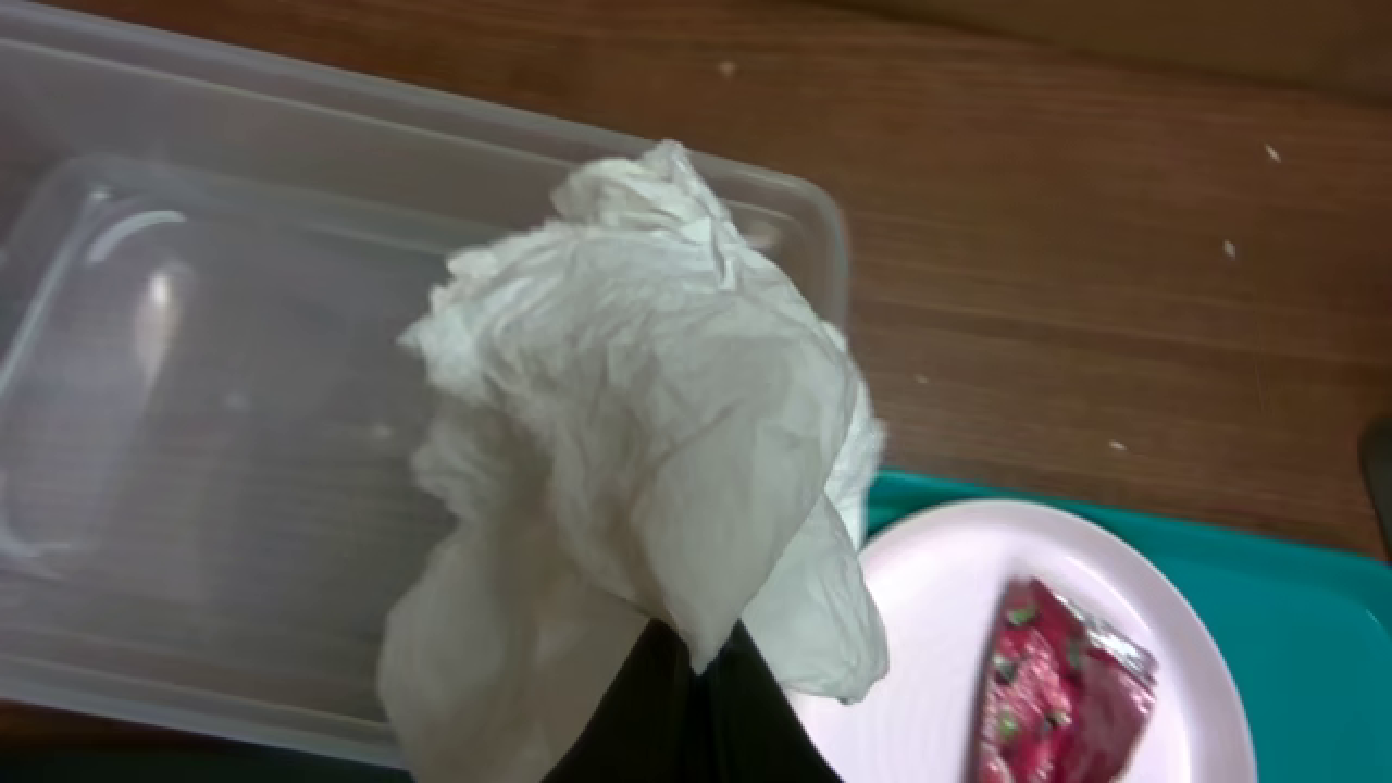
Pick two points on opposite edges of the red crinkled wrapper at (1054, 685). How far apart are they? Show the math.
Physical size ≈ 6.9 cm
Edges: (983, 678), (1154, 696)
Size in the image = √((1154 − 983)² + (696 − 678)²) = 172 px
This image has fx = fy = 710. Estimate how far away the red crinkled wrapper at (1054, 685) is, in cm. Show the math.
Depth = focal length × physical size / size in the image = 710 × 6.9 / 172 = 28.5 cm
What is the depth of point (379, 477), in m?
0.287
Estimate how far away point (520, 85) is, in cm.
34.1
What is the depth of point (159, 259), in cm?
30.0
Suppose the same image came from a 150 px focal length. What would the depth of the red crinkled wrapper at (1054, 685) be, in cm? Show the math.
Depth = focal length × physical size / size in the image = 150 × 6.9 / 172 = 6.0 cm
